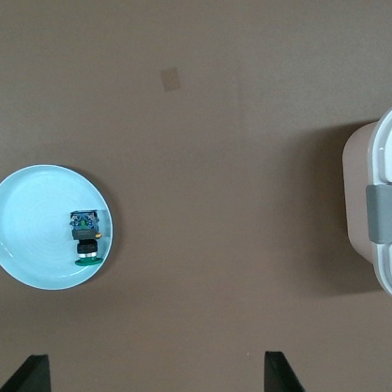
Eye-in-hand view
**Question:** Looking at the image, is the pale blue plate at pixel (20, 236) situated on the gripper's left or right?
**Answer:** left

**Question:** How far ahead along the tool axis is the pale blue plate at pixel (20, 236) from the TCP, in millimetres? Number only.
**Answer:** 378

